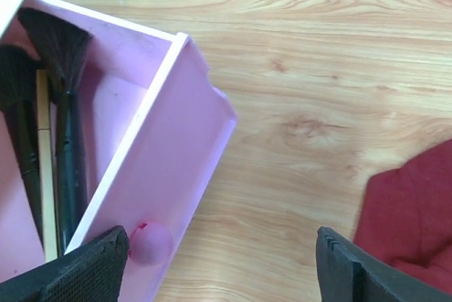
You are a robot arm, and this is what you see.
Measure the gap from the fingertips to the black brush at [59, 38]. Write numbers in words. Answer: Twelve centimetres.
